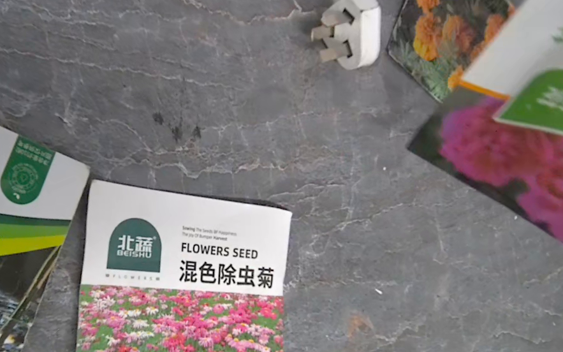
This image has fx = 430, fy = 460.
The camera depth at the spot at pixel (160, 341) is seven inches.
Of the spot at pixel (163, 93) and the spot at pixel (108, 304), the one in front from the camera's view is the spot at pixel (108, 304).
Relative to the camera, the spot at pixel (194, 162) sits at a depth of eight inches.
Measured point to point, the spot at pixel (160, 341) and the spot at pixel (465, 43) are eleven inches apart.
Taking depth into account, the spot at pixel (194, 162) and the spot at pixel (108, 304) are three inches apart.
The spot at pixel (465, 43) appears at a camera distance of fourteen inches.
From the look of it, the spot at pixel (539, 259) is fifteen inches from the camera.
